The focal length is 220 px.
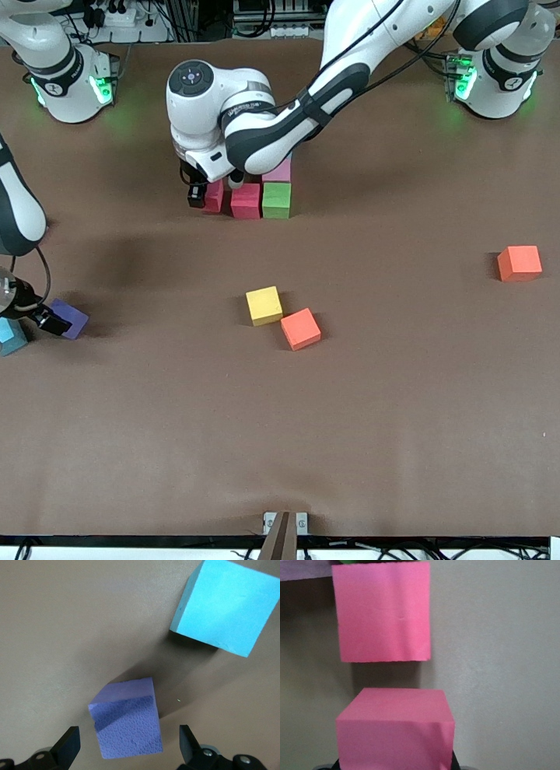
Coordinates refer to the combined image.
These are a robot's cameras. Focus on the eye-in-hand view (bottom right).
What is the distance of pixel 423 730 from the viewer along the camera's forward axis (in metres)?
0.11

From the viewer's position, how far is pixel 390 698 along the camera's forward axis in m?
0.14

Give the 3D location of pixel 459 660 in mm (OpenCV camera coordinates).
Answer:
(37, -4, 208)

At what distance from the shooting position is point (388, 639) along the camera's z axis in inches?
5.65

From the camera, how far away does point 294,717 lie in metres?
0.22

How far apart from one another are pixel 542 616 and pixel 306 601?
207mm

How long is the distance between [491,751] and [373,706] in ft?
0.52

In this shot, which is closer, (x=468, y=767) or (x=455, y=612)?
(x=455, y=612)

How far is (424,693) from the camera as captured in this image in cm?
15.8

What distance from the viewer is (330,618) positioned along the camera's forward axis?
0.20 m

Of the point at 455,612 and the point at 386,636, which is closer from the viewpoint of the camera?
the point at 386,636

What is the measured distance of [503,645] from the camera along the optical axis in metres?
0.20

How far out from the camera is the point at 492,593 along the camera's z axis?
19.5 cm

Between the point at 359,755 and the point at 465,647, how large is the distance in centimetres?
13.4

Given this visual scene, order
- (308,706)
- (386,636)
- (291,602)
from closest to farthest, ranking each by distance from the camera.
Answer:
(386,636) → (291,602) → (308,706)

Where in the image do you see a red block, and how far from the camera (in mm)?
[394, 732], 107 mm

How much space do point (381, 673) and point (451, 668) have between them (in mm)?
65

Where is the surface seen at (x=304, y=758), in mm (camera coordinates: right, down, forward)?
(-123, 99, 228)
